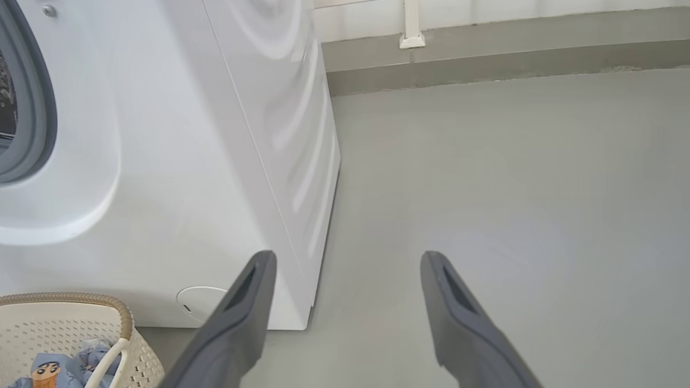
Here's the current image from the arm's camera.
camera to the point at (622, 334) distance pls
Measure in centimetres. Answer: 43.8cm
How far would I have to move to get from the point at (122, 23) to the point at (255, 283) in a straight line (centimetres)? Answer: 22.2cm
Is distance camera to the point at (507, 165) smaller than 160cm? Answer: Yes
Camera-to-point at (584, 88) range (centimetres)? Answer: 88.1cm
